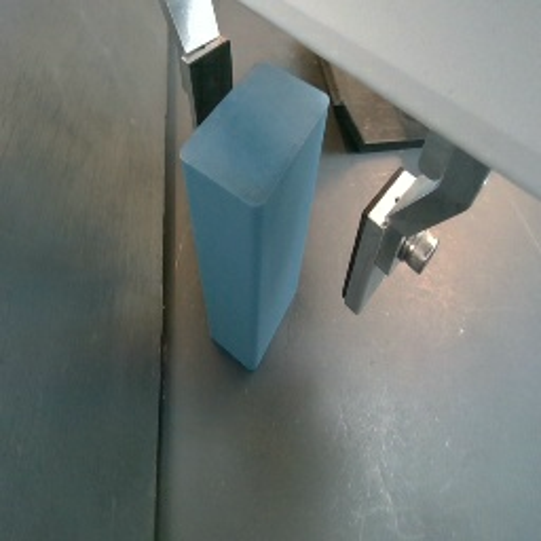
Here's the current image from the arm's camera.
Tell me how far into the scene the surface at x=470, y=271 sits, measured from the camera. Estimated at 0.211 m.
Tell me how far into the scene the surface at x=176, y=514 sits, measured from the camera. Somewhere near 0.150 m.
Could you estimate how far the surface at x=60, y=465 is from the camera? 0.122 m from the camera.
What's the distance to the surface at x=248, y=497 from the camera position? About 0.154 m from the camera.
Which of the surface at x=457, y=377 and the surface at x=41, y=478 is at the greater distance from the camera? The surface at x=457, y=377, by depth.
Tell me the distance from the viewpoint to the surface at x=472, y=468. 0.162 m from the camera.
